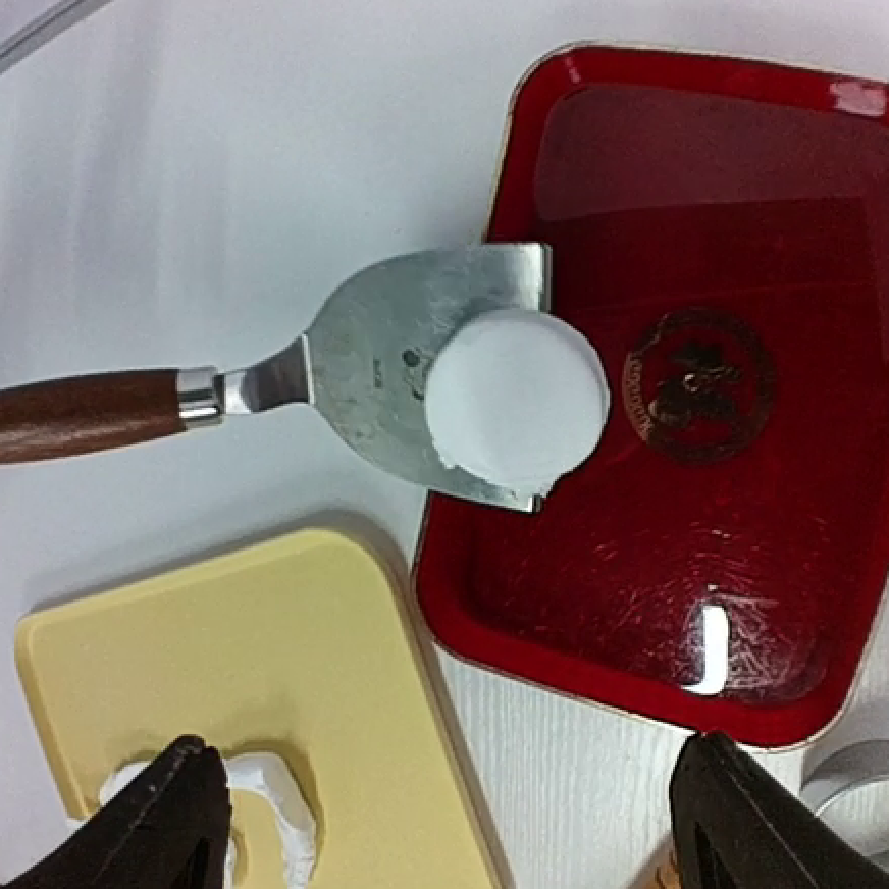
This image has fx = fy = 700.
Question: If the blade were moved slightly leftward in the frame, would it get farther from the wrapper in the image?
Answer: yes

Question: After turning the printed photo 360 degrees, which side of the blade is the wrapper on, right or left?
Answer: right

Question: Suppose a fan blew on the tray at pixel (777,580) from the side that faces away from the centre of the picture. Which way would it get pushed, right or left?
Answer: left

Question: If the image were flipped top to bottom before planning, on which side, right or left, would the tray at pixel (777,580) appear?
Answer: right

